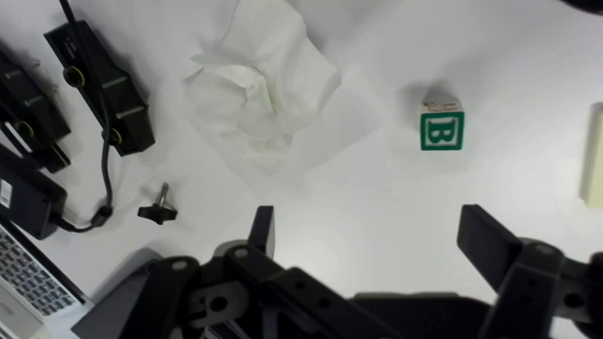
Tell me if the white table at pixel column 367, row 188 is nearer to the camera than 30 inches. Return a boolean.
True

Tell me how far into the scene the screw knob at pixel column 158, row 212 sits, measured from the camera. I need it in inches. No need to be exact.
16

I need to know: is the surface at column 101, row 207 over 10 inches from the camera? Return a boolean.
True

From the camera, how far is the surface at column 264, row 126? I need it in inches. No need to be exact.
13

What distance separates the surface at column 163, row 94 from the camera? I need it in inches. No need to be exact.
14

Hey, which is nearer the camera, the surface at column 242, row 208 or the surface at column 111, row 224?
surface at column 242, row 208

